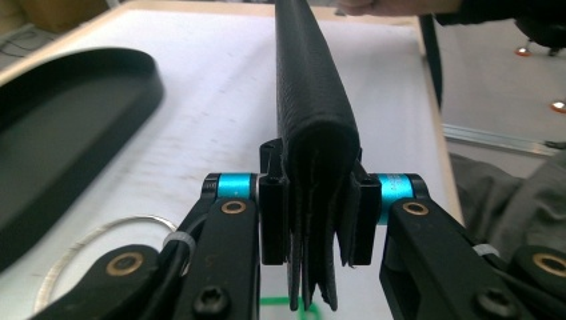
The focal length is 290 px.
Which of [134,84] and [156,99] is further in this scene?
[134,84]

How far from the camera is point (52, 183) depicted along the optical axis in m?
0.20

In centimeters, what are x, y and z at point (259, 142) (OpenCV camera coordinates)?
(-2.2, -1.7, 26.8)

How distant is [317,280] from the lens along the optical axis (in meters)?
0.09

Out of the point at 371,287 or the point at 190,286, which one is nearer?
the point at 190,286

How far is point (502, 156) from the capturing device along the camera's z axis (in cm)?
117.5

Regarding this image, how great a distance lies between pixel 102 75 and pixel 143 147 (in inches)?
6.36

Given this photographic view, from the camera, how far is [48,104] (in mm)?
322

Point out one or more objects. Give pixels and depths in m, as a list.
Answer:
- wallet [314,100]: 0.088 m

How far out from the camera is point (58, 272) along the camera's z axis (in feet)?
0.61

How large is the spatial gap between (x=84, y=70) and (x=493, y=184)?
0.50 m

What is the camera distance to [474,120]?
4.382 ft

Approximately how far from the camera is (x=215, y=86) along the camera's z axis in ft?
1.11

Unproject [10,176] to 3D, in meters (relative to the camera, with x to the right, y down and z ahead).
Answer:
(-0.235, 0.014, 0.247)

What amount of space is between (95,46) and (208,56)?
18.3 cm

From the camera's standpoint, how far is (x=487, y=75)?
159.5 cm

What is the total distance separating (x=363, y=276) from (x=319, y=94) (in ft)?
0.44

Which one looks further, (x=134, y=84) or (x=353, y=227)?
(x=134, y=84)
